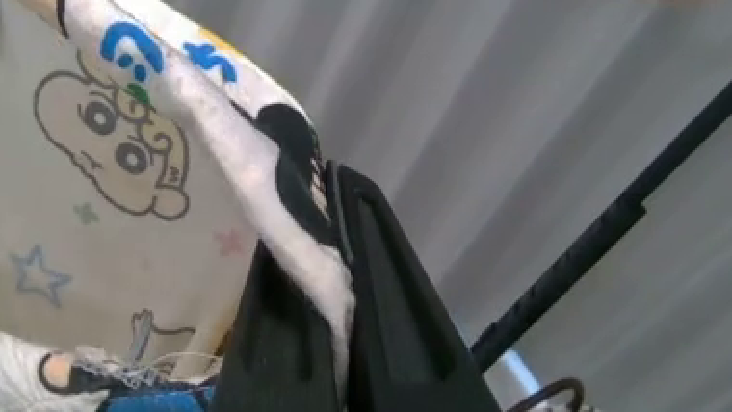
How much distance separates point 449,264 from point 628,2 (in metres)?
0.637

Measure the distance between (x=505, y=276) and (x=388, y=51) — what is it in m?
0.556

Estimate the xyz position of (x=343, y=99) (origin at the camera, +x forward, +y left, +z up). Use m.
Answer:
(1.385, 0.052, 0.237)

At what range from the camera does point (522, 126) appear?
4.195ft

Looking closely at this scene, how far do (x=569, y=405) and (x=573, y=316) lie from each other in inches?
24.95

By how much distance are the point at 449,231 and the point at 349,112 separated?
34.9cm

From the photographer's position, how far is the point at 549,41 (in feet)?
3.936

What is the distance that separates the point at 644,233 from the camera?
128.0cm

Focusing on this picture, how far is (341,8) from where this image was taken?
1303 millimetres

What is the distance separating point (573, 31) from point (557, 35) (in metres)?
0.026

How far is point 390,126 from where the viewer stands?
4.545 feet

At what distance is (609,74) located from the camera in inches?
46.70

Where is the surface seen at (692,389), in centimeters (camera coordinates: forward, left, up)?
(141.5, -67.8, -38.7)

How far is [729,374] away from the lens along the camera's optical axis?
137.2 cm

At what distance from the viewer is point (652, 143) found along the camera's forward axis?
1.207 metres

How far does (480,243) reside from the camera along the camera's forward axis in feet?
4.654

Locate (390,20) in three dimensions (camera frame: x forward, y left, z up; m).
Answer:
(1.281, -0.046, 0.377)
